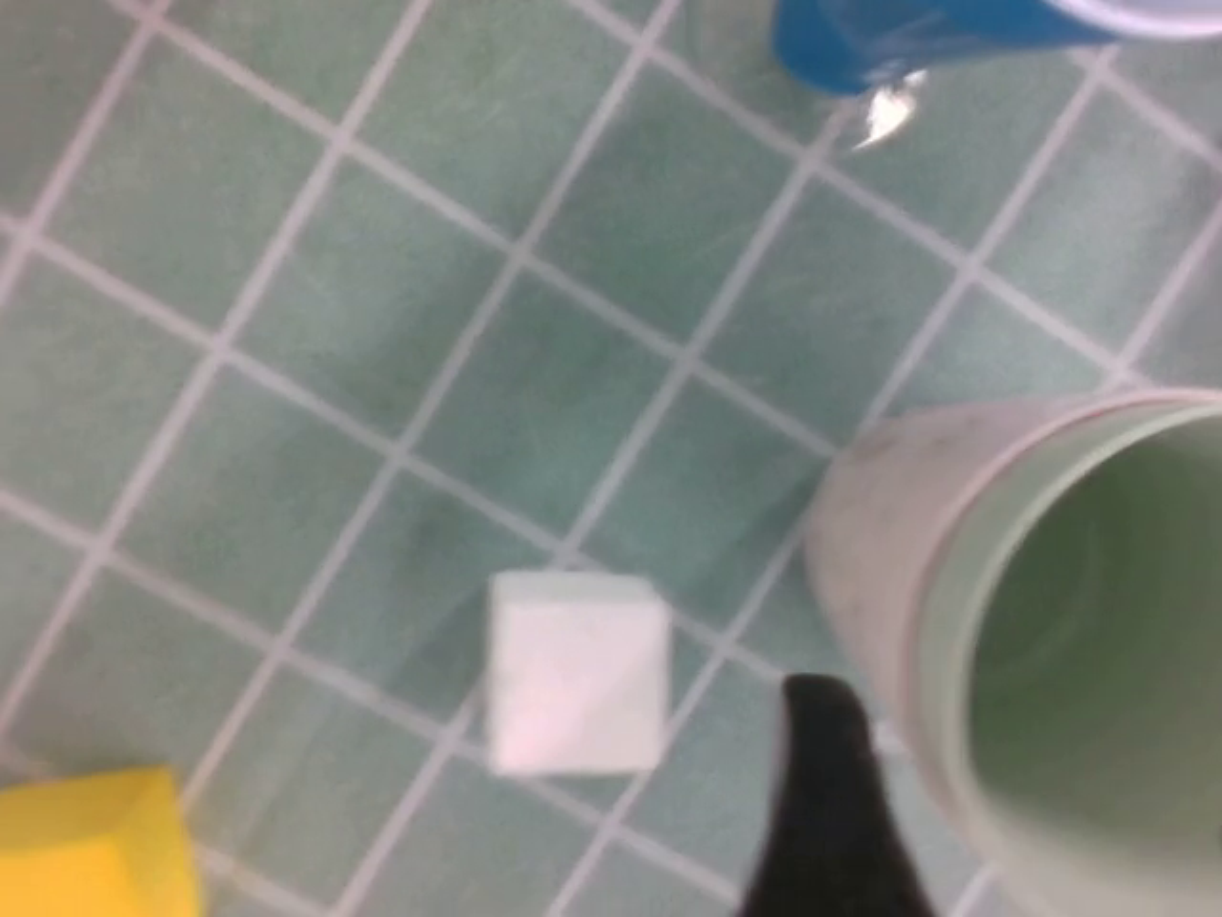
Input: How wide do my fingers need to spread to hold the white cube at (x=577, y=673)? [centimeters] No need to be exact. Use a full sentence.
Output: To grasp the white cube at (x=577, y=673), the gripper must open about 4 centimeters.
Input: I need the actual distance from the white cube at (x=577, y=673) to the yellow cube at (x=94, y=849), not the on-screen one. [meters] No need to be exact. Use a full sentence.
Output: The Euclidean distance from the white cube at (x=577, y=673) to the yellow cube at (x=94, y=849) measures 0.09 meters.
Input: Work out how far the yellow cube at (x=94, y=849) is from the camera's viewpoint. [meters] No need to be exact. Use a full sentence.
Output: The distance from the camera to the yellow cube at (x=94, y=849) is 0.21 meters.
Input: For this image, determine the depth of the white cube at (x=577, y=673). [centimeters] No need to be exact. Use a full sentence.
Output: From the lens, the white cube at (x=577, y=673) is about 22 centimeters away.
